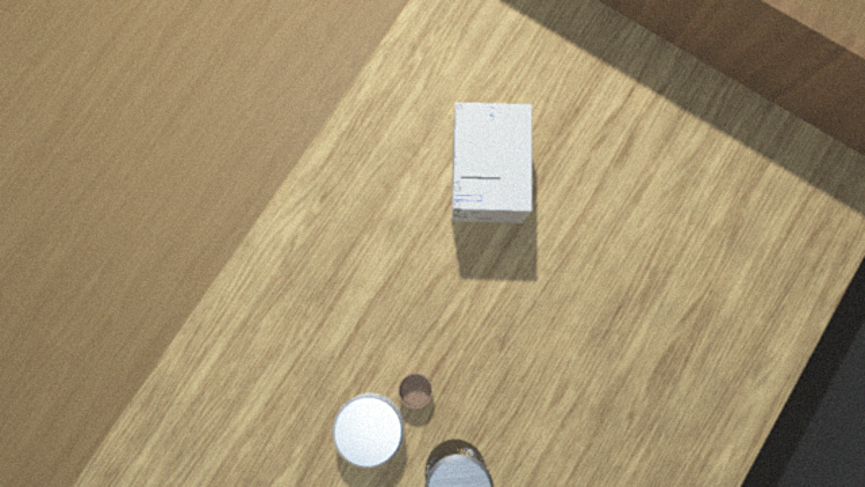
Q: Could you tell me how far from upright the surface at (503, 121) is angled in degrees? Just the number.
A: 90
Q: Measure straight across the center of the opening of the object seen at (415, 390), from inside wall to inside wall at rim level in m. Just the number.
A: 0.039
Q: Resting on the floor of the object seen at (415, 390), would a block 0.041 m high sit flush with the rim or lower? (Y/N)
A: N
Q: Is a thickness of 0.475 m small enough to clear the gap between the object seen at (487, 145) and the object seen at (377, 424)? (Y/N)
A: N
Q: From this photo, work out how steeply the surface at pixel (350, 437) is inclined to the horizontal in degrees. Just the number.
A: 0
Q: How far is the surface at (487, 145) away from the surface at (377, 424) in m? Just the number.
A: 0.356
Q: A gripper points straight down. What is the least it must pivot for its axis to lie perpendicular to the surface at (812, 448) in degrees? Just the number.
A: 90
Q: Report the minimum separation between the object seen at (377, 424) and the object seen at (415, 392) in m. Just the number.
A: 0.009
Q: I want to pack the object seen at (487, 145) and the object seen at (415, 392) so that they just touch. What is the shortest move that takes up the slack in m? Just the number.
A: 0.198
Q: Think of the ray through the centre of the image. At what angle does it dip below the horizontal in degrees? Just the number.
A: 81
